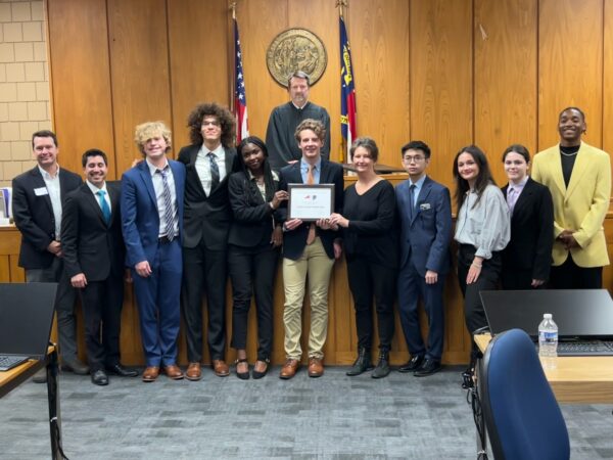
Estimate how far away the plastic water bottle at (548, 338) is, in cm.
255.9
